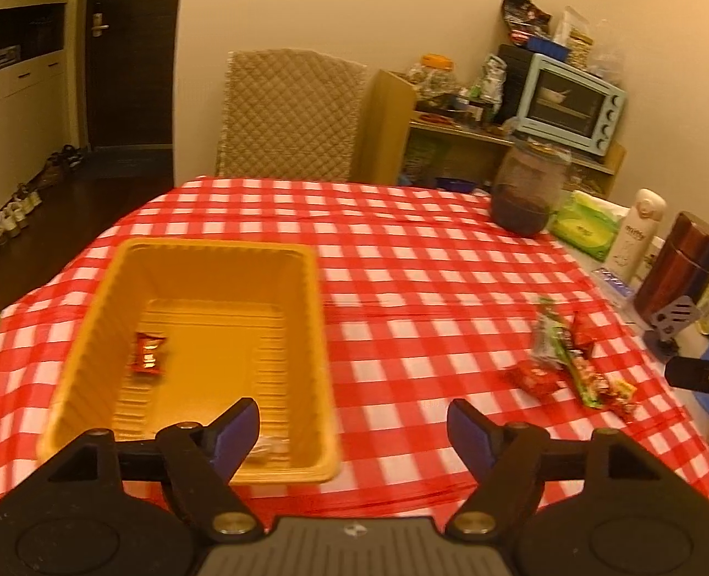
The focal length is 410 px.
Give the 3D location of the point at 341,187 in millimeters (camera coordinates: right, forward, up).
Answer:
(-25, 769, 193)

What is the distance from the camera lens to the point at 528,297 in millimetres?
569

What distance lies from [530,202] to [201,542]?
75.7cm

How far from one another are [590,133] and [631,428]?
133.7 centimetres

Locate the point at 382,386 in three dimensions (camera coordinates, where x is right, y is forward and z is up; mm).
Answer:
(28, 397, -97)

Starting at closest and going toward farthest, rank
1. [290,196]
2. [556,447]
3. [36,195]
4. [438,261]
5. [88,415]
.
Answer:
[556,447] < [88,415] < [438,261] < [290,196] < [36,195]

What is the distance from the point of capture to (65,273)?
447 mm

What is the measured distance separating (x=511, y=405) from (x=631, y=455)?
1.158 feet

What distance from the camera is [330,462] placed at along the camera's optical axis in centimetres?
25.2

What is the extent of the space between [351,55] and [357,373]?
1.304 m

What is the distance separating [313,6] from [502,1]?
2.416 ft

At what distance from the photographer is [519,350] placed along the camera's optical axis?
0.471 m

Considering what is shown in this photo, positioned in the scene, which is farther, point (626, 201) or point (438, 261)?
point (626, 201)

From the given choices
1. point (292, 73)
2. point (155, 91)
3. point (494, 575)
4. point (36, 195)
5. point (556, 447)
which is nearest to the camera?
point (494, 575)

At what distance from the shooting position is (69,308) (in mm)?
390

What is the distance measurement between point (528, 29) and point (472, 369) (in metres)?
1.461

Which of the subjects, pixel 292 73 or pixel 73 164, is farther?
pixel 73 164

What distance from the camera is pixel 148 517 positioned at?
55mm

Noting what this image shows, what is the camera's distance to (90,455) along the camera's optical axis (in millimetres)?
77

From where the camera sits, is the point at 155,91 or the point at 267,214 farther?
the point at 155,91

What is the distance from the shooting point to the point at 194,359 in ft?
1.247

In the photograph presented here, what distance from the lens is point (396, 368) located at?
1.373ft

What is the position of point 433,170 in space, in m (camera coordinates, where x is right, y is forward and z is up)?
(0.323, 1.614, 0.484)
